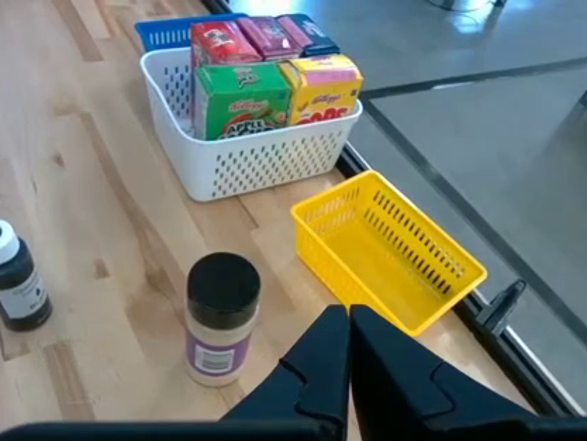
After mirroring the image left-to-right, which would appear higher, the purple label located at x=214, y=359 or the jar located at x=224, y=279?
the jar

If you slide a sheet of paper down over the printed photo from its top edge, which of the purple label located at x=214, y=359 or the jar located at x=224, y=279 gets hidden first?
the jar

For a person standing where the camera is and facing the same way, which hand, left or right, is nearer to the yellow bin located at x=393, y=266?
right

